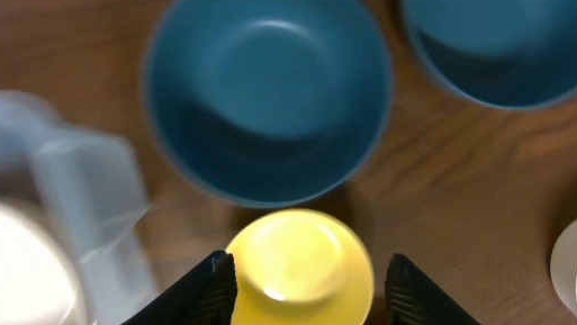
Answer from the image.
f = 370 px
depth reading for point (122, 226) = 32 centimeters.
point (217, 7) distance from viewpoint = 28 centimeters.
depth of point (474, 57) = 32 centimeters.
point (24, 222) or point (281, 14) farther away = Point (281, 14).
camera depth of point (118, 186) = 31 centimeters.
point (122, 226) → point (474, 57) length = 34 centimeters.
